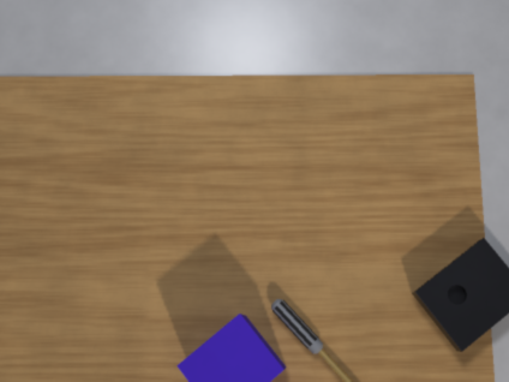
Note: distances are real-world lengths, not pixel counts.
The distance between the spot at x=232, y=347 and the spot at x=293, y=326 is 0.072 m.
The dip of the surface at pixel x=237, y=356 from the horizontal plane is 0°.
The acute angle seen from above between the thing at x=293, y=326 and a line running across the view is 47°.
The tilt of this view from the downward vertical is 13°.
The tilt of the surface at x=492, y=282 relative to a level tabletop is 0°.
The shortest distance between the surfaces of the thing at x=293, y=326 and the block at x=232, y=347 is 0.024 m.
